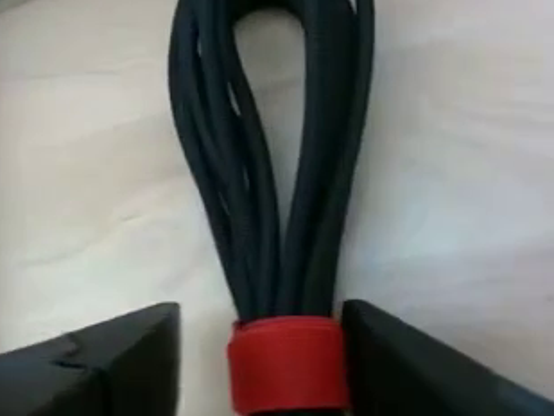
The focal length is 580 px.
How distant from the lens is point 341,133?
111 millimetres

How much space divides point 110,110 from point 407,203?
0.240ft

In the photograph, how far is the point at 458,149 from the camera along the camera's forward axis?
0.391ft

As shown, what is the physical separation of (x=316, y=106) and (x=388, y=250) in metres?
0.032

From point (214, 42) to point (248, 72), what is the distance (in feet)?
0.056

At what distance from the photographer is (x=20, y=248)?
135mm

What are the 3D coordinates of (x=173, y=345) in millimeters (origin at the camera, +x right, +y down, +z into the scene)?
(-17, 23, 94)

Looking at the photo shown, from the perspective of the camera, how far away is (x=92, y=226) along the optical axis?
0.132 metres

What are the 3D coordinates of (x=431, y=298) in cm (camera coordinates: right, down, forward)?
(2.9, 1.7, 11.3)

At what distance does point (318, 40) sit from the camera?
0.110 meters

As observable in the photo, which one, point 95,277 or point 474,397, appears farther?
point 95,277

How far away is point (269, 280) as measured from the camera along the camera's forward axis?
0.346 feet

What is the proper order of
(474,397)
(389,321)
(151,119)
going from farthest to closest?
(151,119)
(389,321)
(474,397)

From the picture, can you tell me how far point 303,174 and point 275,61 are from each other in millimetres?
37

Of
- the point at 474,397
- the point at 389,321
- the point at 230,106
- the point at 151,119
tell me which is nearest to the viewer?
the point at 474,397

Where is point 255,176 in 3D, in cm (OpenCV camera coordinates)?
(-0.5, -0.6, 11.4)

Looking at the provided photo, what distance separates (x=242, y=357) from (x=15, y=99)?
9.6 centimetres

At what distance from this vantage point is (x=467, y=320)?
111 mm

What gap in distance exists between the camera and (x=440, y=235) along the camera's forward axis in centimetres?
11.5

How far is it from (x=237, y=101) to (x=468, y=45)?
48 millimetres

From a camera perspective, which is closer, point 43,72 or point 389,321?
point 389,321

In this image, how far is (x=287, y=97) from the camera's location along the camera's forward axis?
0.423ft

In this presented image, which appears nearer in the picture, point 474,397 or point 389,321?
point 474,397
